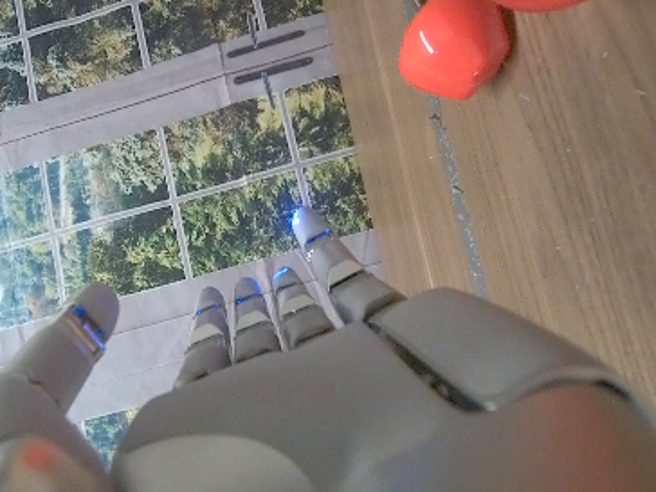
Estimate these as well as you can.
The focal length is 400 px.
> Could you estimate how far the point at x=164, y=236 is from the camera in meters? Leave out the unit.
0.575
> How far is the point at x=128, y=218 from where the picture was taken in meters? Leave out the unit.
0.571
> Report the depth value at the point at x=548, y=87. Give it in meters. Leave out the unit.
0.247
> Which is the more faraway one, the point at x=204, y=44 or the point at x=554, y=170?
point at x=204, y=44
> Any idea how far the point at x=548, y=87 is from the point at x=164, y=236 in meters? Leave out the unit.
0.492
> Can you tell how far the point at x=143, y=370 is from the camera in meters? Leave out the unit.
0.539
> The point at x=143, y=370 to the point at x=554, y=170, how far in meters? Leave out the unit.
0.521
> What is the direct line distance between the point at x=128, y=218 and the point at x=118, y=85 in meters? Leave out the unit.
0.207
